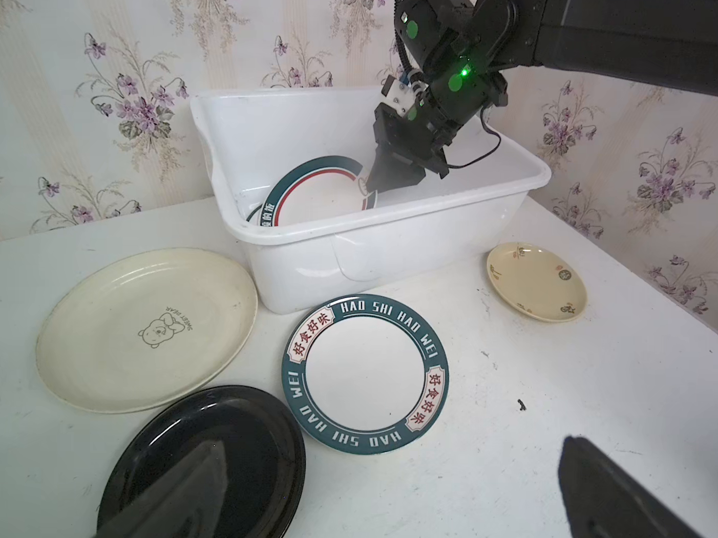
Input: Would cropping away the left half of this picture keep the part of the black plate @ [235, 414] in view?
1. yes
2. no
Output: 2.
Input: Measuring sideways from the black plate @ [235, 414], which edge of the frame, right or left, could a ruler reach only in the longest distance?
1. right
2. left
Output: 1.
